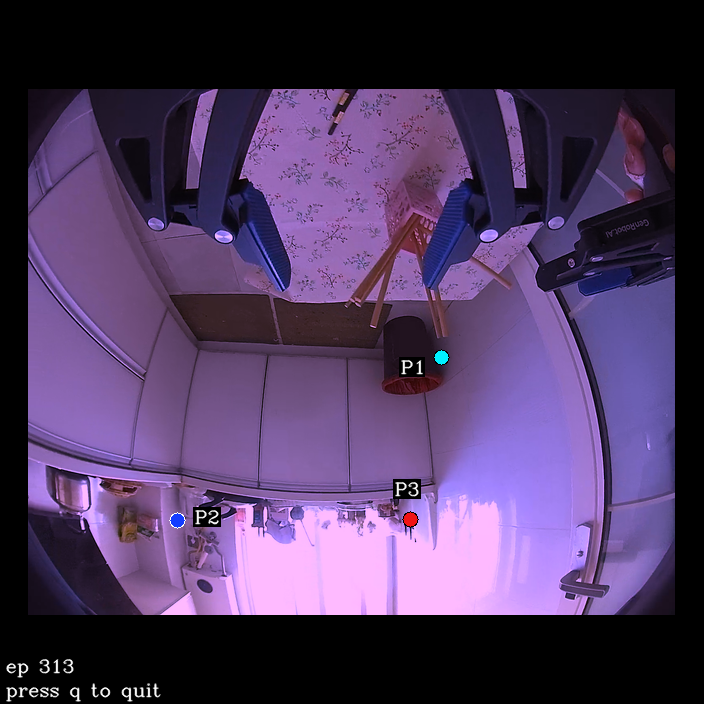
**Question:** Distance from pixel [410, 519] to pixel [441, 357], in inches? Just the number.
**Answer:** 39.0

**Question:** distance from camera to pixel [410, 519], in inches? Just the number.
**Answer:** 47.3

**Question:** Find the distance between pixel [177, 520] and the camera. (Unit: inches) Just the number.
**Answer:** 38.8

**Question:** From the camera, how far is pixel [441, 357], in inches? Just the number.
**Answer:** 43.4

